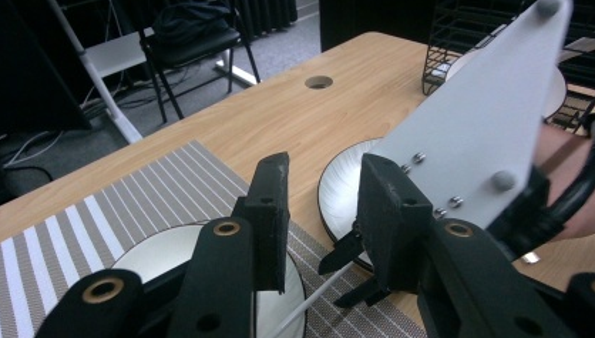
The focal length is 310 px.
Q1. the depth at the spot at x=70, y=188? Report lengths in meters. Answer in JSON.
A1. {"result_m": 0.407}

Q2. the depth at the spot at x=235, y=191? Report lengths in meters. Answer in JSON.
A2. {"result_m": 0.375}

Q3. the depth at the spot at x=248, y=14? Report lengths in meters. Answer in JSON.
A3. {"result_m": 2.256}

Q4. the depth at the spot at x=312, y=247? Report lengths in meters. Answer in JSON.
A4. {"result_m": 0.308}

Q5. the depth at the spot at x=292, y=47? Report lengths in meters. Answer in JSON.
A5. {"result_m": 2.260}

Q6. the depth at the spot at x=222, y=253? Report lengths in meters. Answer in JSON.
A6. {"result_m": 0.062}

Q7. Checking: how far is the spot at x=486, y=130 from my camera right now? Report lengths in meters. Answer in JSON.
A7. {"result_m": 0.106}

